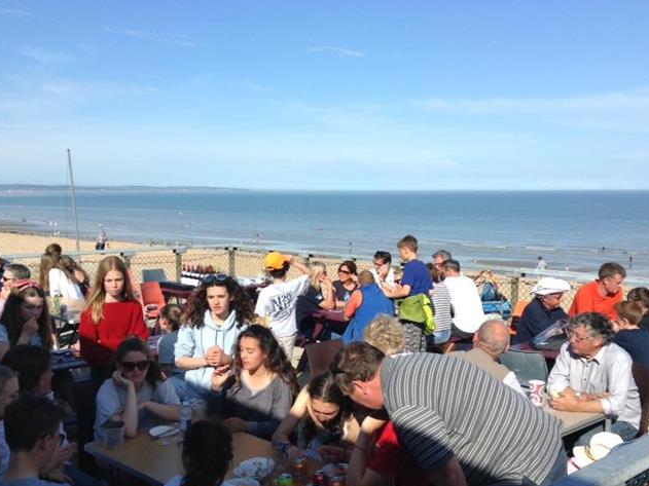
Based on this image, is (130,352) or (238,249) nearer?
(130,352)

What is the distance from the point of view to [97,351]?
521cm

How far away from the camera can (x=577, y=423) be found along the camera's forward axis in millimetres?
4269

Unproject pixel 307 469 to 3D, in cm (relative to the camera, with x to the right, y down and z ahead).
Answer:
(-9, 111, 332)

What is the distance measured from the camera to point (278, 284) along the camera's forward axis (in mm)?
6692

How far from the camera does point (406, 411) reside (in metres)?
2.73

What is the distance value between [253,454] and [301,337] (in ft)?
15.6

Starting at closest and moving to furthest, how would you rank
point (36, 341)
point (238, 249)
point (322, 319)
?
point (36, 341) < point (322, 319) < point (238, 249)

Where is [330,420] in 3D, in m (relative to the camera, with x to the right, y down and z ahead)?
(0.03, 0.98, 3.72)

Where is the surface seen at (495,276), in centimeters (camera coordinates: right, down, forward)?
(302, 60, 1206)

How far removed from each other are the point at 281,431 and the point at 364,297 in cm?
302

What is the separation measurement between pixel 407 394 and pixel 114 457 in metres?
1.76

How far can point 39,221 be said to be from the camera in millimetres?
56847

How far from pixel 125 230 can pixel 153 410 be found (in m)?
45.6

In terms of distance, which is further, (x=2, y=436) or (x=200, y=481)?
(x=2, y=436)

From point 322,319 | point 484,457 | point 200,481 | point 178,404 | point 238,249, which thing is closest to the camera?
point 200,481

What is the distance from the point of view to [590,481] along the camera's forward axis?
1642mm

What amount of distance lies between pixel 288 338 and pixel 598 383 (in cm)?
314

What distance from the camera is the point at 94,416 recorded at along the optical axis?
4.58 m

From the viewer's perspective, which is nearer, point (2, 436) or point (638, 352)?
point (2, 436)

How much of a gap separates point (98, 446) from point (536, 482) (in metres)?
2.35

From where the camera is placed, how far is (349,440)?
142 inches

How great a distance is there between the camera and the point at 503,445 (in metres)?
2.97
